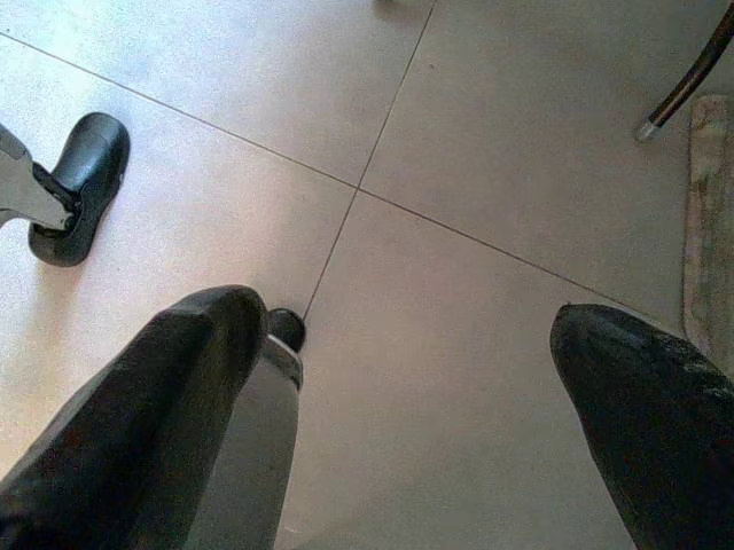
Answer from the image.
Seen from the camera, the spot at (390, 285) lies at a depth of 0.589 m.
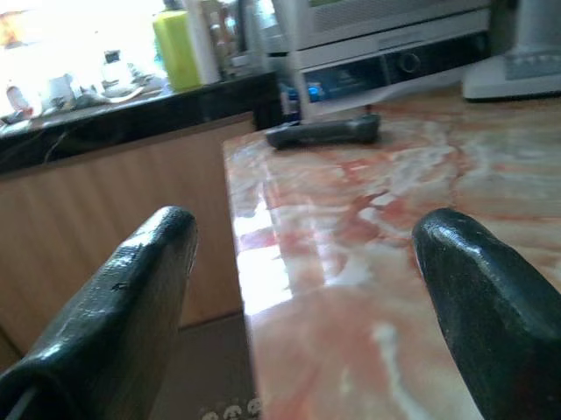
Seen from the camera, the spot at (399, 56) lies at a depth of 0.796 m.
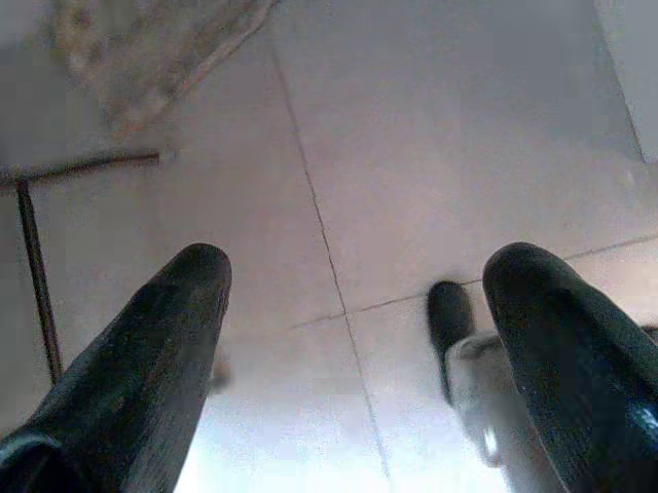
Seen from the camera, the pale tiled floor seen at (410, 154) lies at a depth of 0.628 m.
